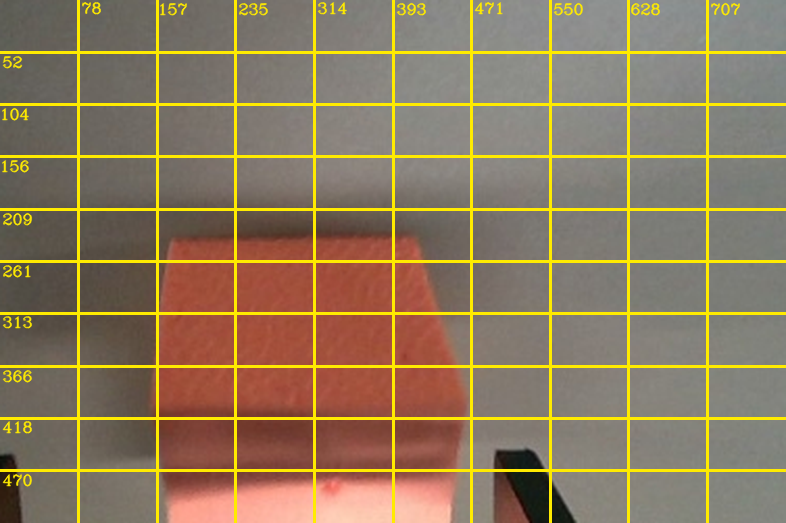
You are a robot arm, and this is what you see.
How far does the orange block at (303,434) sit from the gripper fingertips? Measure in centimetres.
Approximately 2.4 cm.
